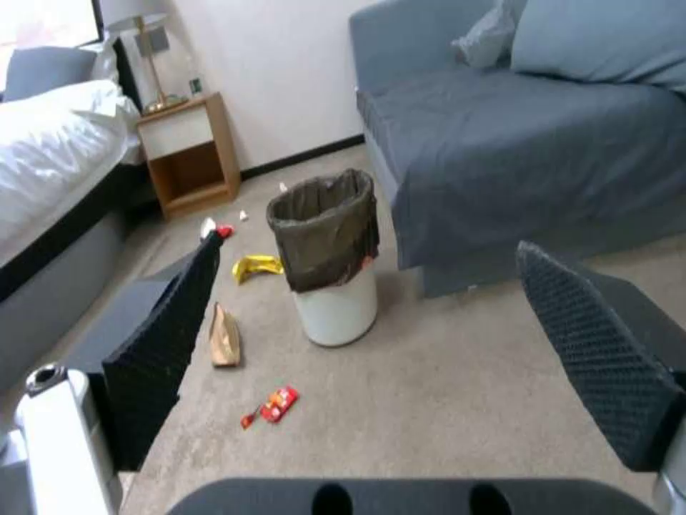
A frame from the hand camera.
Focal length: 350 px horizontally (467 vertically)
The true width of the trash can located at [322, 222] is twenty-one centimetres.
